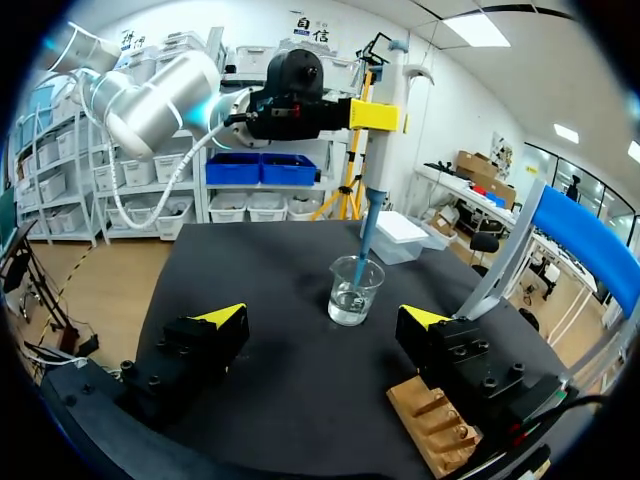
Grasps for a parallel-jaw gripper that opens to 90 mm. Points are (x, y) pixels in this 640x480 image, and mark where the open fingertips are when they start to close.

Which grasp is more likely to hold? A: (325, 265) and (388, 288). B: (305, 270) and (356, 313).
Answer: A

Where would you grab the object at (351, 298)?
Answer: [[323, 265], [390, 284]]

